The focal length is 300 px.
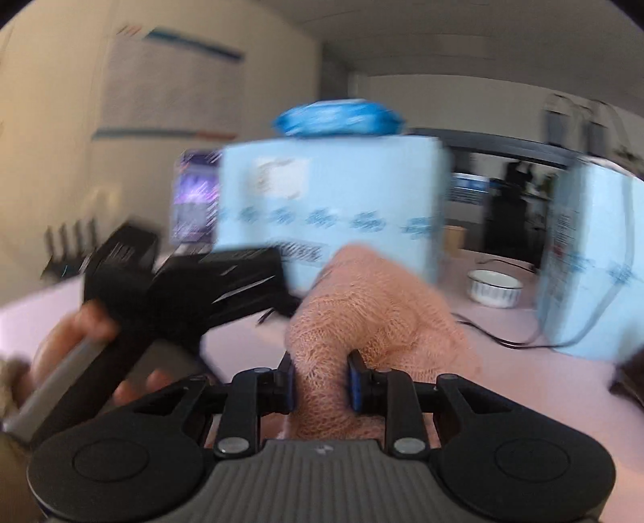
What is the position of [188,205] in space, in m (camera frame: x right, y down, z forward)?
(-0.220, -0.131, 0.442)

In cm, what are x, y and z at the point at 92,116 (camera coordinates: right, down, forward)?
(-124.0, -91.2, 105.9)

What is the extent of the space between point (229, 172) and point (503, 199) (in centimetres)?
296.4

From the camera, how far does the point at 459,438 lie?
0.056 meters

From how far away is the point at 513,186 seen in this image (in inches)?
103.44

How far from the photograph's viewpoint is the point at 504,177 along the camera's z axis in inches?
111.24

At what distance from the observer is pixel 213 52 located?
5.153 ft

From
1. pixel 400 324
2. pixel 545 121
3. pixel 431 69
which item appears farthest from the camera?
pixel 431 69

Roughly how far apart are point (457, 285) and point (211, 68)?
2.144 meters

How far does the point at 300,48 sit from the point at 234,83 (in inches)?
41.90

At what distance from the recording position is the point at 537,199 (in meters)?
2.777

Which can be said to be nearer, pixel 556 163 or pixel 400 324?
pixel 400 324

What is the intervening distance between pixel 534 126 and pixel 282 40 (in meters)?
3.124

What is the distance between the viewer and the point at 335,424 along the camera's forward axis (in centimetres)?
10.5

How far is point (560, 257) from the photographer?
1.179 ft

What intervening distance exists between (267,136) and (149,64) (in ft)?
4.148

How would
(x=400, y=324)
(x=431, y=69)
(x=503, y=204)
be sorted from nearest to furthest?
(x=400, y=324), (x=503, y=204), (x=431, y=69)

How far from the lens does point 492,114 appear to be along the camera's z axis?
2955 millimetres

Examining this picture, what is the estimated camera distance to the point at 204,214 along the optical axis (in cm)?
44.8

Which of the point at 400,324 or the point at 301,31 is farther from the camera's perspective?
the point at 301,31

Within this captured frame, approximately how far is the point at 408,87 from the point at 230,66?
267.5cm

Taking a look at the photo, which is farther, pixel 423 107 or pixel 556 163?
pixel 423 107

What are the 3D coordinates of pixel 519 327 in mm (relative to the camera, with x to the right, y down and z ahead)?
(329, 70, 427)
